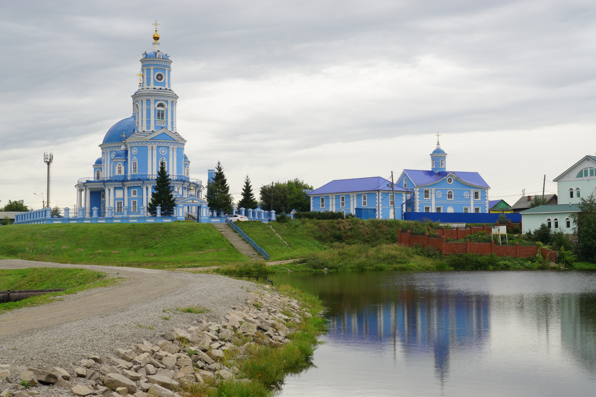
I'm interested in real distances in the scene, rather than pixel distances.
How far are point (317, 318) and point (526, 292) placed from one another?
14.9m

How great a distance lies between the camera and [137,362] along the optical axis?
11500mm

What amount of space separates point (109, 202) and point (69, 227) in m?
16.1

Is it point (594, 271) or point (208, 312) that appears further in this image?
point (594, 271)

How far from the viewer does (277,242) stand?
5631 centimetres

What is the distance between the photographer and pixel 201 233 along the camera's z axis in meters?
55.4

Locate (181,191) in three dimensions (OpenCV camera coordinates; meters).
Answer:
(-15.29, -0.96, 72.94)

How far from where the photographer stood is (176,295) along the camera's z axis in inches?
832

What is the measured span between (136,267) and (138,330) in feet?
86.4

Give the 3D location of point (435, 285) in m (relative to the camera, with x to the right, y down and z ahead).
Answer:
(8.70, 5.52, 35.12)

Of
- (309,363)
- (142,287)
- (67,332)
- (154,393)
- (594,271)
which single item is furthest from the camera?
(594,271)

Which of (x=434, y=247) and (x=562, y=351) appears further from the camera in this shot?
(x=434, y=247)

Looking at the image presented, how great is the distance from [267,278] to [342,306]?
1308 centimetres

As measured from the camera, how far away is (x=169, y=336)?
45.5 ft

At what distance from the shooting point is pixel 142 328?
14469 millimetres

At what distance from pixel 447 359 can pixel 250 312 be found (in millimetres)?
6827

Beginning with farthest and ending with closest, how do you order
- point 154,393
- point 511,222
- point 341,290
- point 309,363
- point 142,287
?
1. point 511,222
2. point 341,290
3. point 142,287
4. point 309,363
5. point 154,393

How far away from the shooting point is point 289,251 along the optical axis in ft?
178

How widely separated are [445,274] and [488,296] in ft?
45.1

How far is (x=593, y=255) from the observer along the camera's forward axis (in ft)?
168

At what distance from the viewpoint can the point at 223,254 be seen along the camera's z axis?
4884 centimetres

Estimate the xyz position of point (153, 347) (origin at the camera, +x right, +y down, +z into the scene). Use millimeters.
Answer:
(-3309, 3423, 12758)
